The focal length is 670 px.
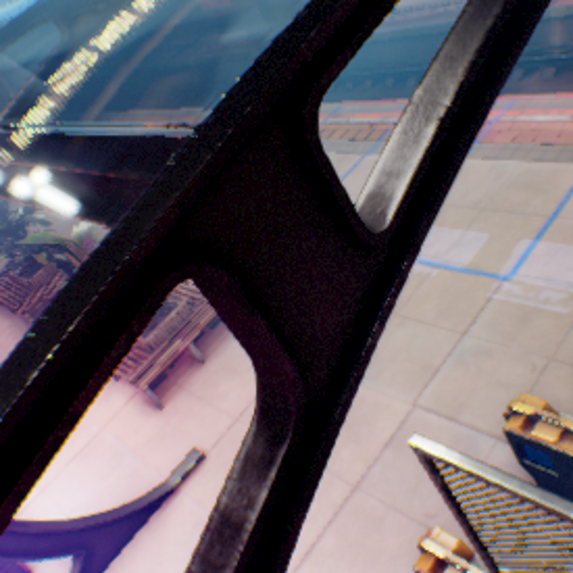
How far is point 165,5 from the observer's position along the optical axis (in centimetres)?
3409

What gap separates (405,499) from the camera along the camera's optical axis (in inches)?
360

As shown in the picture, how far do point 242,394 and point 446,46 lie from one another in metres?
9.64

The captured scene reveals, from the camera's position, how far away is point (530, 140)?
13.9 metres

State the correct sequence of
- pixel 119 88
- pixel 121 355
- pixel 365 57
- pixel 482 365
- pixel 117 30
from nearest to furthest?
pixel 121 355
pixel 482 365
pixel 365 57
pixel 117 30
pixel 119 88

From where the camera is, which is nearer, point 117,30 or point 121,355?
point 121,355

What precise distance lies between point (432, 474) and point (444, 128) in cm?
190

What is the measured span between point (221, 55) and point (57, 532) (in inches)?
1007

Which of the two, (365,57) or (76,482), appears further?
(365,57)

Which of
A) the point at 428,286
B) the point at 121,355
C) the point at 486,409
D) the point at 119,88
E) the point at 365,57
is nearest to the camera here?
the point at 121,355

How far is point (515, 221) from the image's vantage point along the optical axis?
12201 millimetres

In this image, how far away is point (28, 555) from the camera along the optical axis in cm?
1002

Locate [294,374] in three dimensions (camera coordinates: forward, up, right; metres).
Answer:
(2.89, -0.37, 0.04)

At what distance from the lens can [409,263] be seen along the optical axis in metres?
3.23

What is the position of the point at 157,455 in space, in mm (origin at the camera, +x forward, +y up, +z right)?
(12328, -3018, -2296)

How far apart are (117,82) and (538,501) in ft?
137

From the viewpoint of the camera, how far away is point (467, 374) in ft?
33.4

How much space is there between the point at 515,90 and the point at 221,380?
468 inches

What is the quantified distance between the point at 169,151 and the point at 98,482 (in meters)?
10.9

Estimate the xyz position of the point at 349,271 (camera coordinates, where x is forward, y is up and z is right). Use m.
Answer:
(3.08, 0.07, 0.30)

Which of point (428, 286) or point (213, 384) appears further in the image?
point (213, 384)

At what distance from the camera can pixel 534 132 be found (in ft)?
46.2

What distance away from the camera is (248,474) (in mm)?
3036
